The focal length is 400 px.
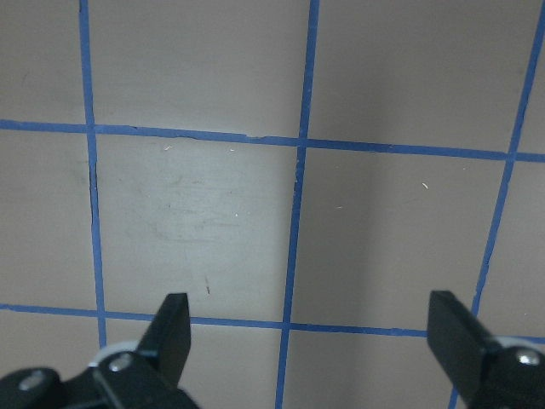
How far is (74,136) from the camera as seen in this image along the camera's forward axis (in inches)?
17.82

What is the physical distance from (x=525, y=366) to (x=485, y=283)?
0.457 m

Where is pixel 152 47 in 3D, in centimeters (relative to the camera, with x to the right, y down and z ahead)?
(-13.6, -16.7, 42.6)

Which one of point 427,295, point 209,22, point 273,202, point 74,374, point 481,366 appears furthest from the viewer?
point 74,374

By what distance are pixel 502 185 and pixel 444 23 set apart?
19.5 centimetres

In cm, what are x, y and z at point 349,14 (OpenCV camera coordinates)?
(7.3, -19.8, 41.6)

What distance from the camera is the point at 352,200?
47.1cm

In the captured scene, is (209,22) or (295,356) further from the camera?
(295,356)

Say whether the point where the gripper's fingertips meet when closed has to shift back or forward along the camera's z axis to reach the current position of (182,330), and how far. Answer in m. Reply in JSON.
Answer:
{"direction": "back", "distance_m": 0.025}

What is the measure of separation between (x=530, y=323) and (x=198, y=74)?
515 mm

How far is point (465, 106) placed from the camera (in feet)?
1.444

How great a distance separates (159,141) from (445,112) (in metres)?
0.323

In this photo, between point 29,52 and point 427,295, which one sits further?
point 427,295

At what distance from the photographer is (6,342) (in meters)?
0.528

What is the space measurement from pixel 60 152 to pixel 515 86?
1.693ft

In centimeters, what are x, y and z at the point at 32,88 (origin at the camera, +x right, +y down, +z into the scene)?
(-27.2, -12.7, 43.8)

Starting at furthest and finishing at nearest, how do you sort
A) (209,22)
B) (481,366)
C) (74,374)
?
(74,374)
(209,22)
(481,366)

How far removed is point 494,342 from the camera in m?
0.109

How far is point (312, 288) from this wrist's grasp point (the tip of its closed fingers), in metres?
0.352

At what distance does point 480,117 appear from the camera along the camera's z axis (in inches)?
17.45

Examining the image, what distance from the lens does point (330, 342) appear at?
0.525 metres

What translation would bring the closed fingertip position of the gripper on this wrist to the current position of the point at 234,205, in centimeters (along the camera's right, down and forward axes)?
(-6.5, -3.6, 31.5)

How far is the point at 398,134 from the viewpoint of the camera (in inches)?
17.69

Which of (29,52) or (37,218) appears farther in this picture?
(37,218)

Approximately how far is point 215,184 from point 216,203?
2.3 centimetres

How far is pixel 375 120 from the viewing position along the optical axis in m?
0.446

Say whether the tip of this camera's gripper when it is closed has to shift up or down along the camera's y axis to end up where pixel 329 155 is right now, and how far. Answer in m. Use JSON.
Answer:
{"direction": "up", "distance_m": 0.094}
